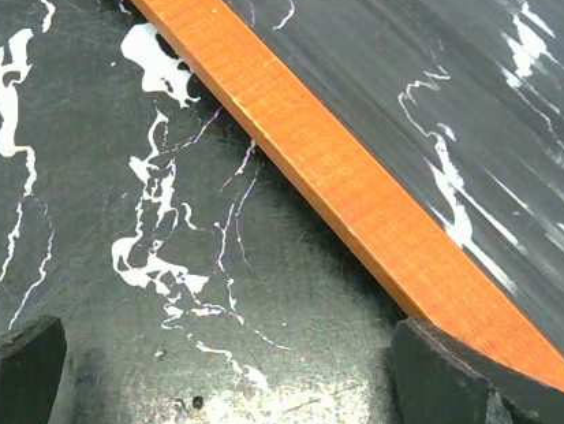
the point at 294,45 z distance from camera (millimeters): 210
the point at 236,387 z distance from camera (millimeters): 160
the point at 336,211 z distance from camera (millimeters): 157
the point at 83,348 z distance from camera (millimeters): 165
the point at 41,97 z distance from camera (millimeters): 203
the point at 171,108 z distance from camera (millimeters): 201
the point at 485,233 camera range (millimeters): 181
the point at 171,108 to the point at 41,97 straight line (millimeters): 46
